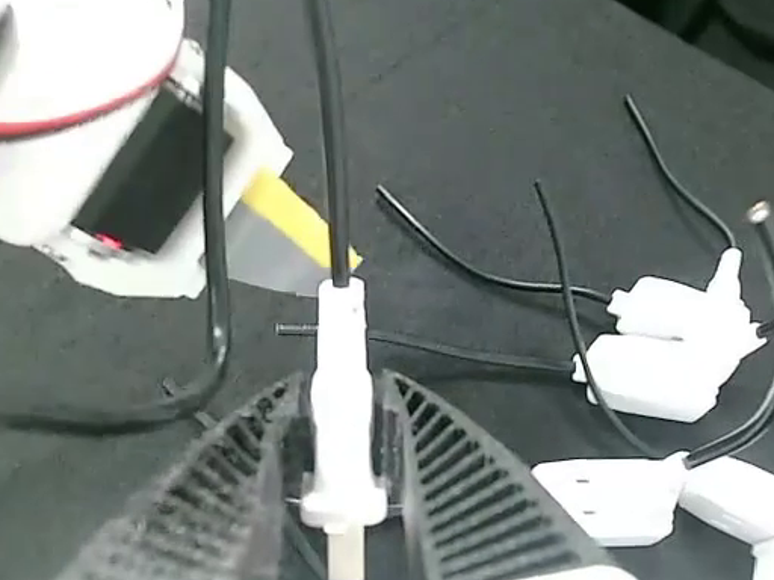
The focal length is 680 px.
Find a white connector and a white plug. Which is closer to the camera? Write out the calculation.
White connector: at (343, 502), depth ≈ 12.5 cm
White plug: at (623, 502), depth ≈ 25.6 cm
Compare the depths: 12.5 < 25.6
Closer: white connector
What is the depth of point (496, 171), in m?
0.354
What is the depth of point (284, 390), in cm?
12.3
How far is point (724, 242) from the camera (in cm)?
34.4
